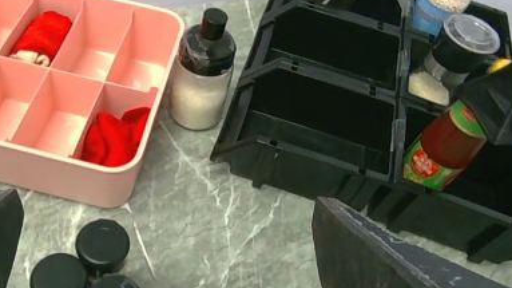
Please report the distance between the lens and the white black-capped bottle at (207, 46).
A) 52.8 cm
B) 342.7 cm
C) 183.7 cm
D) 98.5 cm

A

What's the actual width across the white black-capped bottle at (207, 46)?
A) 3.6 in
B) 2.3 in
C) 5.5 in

B

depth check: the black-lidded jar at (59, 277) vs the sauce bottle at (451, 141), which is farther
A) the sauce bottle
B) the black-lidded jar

A

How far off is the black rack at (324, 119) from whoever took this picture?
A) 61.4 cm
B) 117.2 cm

A

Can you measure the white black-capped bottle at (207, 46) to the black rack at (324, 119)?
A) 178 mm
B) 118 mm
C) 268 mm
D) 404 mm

A

